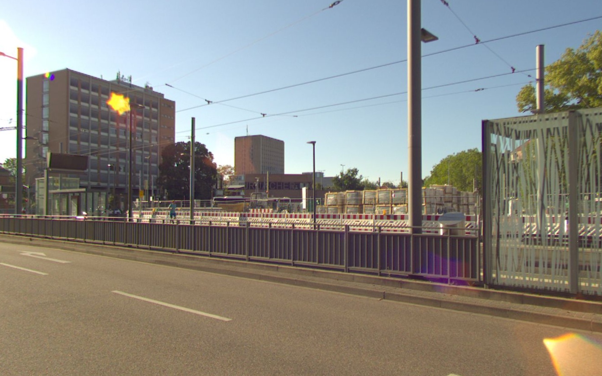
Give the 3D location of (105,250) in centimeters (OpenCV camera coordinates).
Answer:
(-650, 203, 1483)

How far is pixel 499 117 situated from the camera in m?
7.44

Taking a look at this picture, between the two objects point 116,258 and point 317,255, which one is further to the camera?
point 116,258

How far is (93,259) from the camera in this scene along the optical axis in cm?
1336

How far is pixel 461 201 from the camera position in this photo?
2741cm

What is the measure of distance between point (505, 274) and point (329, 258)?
333cm

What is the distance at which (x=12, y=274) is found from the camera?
9.90 metres

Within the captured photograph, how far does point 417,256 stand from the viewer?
326 inches

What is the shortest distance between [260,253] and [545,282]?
19.5 ft

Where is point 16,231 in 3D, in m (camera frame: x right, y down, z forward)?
(-13.16, 1.93, 20.43)

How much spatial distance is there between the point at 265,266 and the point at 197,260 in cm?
251

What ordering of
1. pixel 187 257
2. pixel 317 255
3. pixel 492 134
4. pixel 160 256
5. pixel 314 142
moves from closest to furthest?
pixel 492 134 < pixel 317 255 < pixel 187 257 < pixel 160 256 < pixel 314 142

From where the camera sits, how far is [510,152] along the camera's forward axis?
24.1ft

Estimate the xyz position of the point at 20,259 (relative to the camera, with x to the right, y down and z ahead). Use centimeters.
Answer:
(-835, 207, 1314)

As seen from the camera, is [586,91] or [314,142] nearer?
[314,142]

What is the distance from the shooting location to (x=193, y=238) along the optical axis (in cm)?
1222

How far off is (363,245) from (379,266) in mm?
492

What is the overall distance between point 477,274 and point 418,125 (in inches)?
108

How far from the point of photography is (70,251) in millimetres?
15464

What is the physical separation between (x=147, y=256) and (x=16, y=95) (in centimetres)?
1356

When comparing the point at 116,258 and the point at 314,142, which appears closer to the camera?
the point at 116,258

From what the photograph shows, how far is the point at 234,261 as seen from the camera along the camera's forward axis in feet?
36.5

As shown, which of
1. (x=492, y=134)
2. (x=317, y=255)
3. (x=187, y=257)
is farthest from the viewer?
(x=187, y=257)
